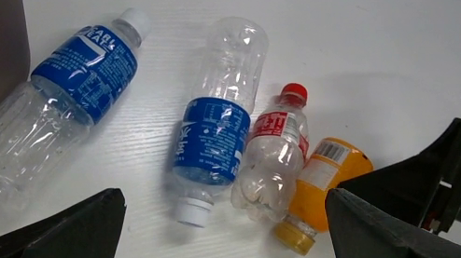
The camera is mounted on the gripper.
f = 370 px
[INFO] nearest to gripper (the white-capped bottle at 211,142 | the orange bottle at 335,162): the white-capped bottle
